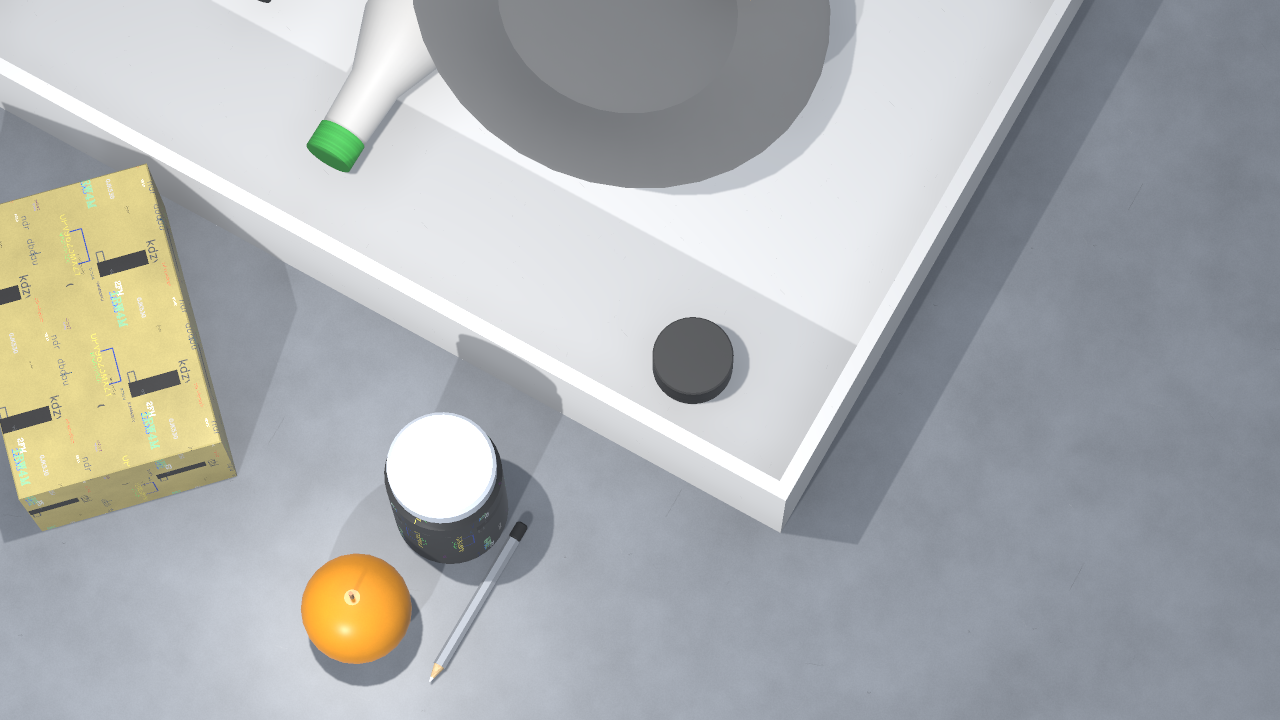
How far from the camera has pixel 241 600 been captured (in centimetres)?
190.2

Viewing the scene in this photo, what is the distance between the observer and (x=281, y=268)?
6.433 feet

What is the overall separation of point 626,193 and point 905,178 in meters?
0.168

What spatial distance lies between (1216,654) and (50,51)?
786mm

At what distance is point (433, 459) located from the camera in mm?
1817

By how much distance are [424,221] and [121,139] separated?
18.8cm

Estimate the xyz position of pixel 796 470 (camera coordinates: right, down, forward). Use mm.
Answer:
(88, 62, 1846)

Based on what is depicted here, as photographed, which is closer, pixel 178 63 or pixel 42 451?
pixel 42 451

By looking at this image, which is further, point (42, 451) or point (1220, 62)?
point (1220, 62)

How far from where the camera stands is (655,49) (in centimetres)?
195.2

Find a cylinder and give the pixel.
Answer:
(692, 360)

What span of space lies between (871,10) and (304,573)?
487mm

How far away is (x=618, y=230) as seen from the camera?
1964 millimetres

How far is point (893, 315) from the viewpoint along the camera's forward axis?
6.183ft

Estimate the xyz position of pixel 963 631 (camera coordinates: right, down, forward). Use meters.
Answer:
(0.187, 0.157, 1.896)

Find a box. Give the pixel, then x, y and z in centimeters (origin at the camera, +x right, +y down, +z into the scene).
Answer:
(101, 354), at (-30.6, -0.3, 186.5)

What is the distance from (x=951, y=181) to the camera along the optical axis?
1896 mm

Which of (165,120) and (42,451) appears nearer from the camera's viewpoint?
(42,451)

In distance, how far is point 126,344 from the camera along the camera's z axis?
1867mm
